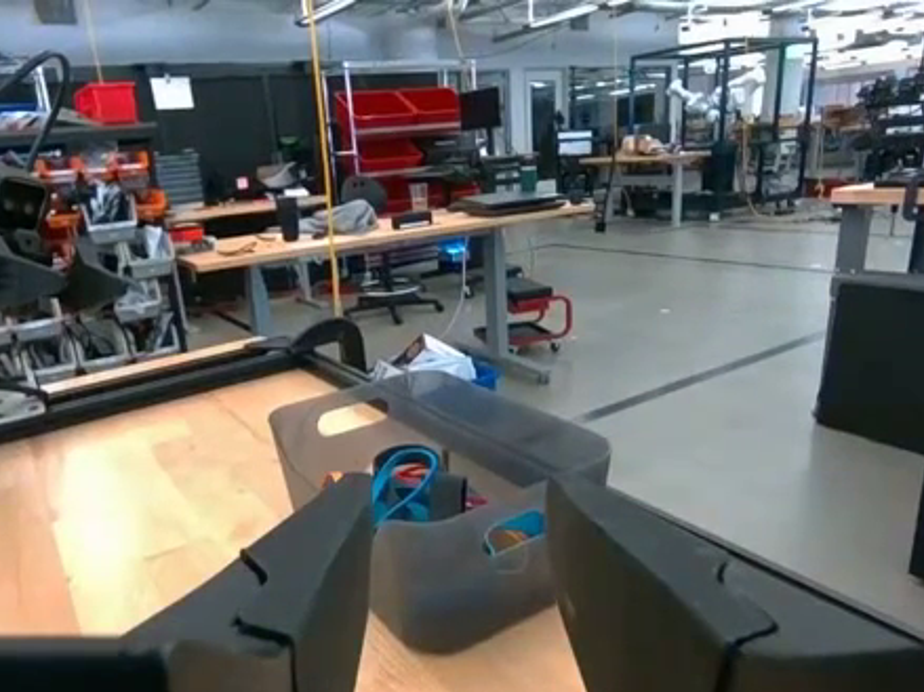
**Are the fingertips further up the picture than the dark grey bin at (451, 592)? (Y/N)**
Y.

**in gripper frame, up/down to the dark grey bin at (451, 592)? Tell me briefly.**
That's 0.153m down, gripper frame.

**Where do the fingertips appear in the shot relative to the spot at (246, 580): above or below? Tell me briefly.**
In the shot, the fingertips are above the spot at (246, 580).

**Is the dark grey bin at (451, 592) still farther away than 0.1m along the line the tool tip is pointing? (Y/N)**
Y

